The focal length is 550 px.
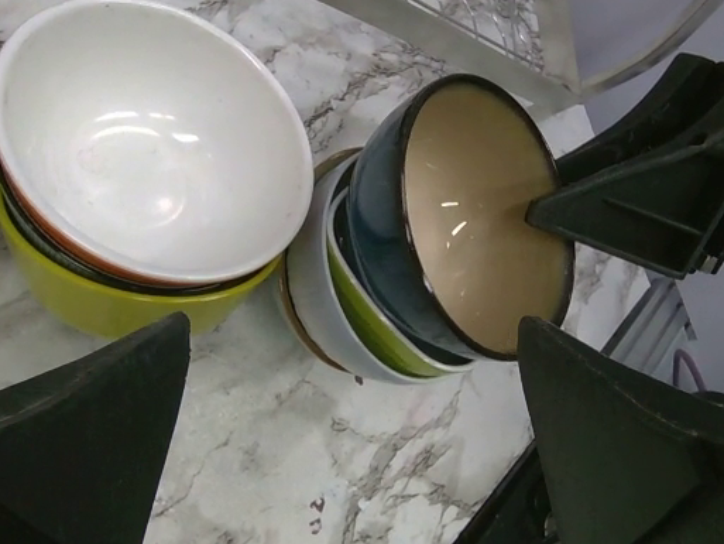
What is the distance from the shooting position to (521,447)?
1.489 ft

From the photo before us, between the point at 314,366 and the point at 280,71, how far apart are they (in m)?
0.190

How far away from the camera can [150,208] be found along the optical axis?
239 mm

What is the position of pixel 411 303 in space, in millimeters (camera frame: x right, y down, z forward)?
(19, 12, 216)

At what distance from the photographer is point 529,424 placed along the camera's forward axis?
0.466 m

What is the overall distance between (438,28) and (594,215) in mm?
172

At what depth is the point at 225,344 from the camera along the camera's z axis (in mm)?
304

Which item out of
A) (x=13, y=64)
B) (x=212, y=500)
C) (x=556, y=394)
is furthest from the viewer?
(x=212, y=500)

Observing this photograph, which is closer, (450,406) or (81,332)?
(81,332)

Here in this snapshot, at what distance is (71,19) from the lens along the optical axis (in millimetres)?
195

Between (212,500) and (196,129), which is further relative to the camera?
(212,500)

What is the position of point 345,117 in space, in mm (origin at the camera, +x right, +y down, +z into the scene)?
(-12, -109, 388)

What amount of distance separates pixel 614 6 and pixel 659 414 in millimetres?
662

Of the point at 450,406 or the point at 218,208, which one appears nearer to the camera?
the point at 218,208

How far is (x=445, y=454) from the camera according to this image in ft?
1.304

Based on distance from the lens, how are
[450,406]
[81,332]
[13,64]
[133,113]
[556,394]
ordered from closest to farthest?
[556,394] < [13,64] < [133,113] < [81,332] < [450,406]

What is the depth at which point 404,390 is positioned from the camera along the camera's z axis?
382mm

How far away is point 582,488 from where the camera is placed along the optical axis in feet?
0.339

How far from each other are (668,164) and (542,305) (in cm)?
8.5

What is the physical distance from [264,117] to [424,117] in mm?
71

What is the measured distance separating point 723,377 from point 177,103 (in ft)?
2.433

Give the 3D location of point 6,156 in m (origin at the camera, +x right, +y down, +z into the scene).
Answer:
(-0.106, -0.035, 0.166)

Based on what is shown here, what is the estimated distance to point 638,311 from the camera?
0.637m
